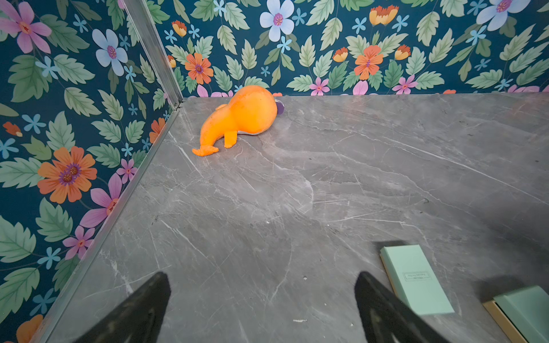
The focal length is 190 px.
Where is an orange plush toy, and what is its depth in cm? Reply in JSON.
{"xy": [248, 115], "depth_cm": 43.7}
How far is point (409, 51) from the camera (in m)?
0.49
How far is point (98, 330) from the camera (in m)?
0.06
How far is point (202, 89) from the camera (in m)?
0.64
